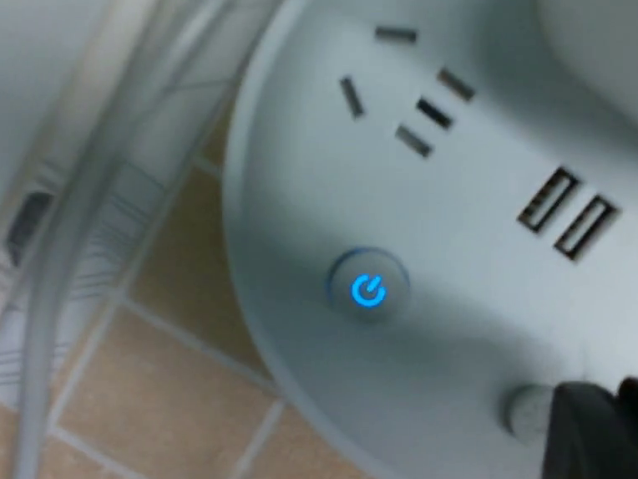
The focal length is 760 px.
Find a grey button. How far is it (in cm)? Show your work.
Position in the image: (523, 410)
Endpoints: (522, 443), (532, 385)
Span in the image = √((532 - 522)² + (443 - 385)²) = 59 px
Real span ≈ 1.2 cm
Depth = focal length · real span / span in the image = 760 · 1.2 / 59 = 15.5 cm
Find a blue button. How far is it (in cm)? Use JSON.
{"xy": [367, 290], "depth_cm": 15.3}
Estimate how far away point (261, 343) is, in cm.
15.8
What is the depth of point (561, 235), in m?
0.15
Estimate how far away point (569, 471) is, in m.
0.11
